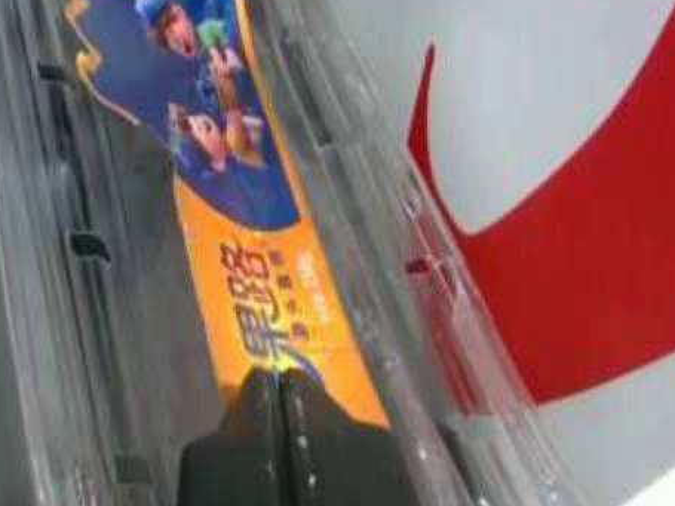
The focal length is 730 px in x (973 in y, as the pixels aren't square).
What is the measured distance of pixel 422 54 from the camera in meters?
0.265

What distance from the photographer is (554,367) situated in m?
0.224

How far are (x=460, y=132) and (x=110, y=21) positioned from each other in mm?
120

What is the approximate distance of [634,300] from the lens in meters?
0.212

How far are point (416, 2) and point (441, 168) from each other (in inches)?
1.85

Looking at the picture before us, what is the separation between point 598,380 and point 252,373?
11.6 centimetres

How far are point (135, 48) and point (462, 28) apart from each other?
0.388ft

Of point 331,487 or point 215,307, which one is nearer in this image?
point 331,487

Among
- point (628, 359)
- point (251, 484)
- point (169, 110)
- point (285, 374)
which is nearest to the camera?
point (251, 484)

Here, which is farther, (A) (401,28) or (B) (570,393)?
(A) (401,28)

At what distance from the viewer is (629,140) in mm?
217

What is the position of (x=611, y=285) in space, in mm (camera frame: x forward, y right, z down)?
(216, 75, 8)

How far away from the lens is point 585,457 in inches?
8.49

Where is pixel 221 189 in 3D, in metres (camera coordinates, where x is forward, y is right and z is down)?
(0.161, -0.026, -0.011)

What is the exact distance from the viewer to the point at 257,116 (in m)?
0.181

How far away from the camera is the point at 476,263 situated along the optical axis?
0.244 m

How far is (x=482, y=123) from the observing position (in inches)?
9.66

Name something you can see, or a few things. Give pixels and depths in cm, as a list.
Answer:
- lid (203,161): 16.4 cm
